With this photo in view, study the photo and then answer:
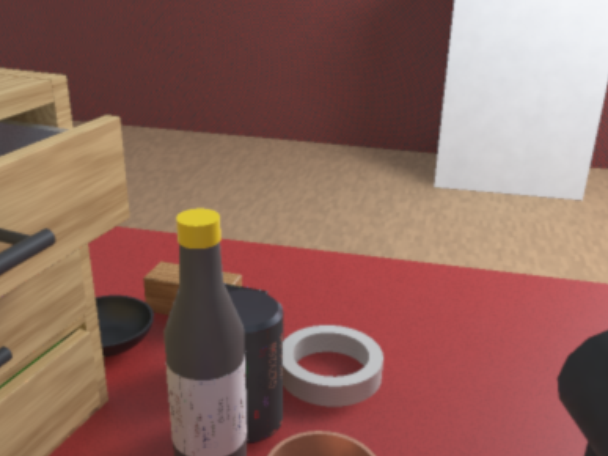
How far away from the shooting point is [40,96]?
0.490 meters

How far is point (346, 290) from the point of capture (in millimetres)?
844

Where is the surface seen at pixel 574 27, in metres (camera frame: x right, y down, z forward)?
(0.971, -0.722, 2.550)

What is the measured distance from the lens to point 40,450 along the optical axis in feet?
1.774

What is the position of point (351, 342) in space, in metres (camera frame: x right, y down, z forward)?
(0.048, 0.118, 0.710)

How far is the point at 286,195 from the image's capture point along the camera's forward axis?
279.8cm

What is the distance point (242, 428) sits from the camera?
53.1cm

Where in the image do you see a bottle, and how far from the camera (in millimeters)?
(205, 365), 483 millimeters

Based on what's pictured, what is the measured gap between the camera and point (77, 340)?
56.3cm

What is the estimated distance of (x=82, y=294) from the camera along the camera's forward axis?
21.94 inches

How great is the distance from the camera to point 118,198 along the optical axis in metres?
0.491
